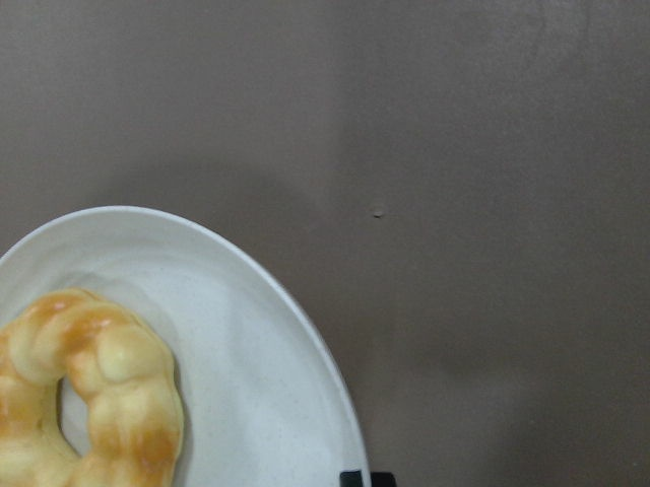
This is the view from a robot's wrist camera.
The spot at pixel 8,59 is 0.000 m above the table.
